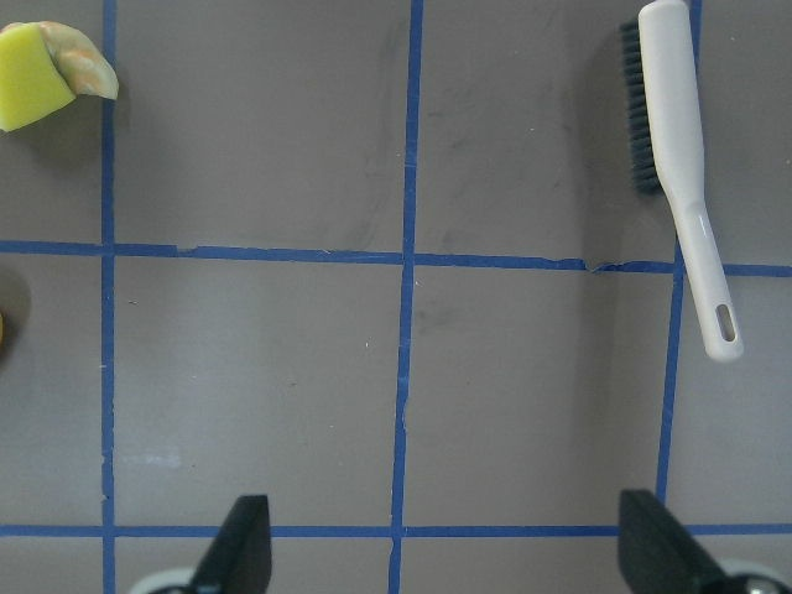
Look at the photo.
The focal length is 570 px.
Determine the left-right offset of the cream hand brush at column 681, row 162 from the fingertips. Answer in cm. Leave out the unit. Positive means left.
-19.9
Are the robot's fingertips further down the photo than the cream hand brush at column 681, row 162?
yes
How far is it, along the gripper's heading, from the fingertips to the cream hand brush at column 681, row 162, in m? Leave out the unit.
0.290
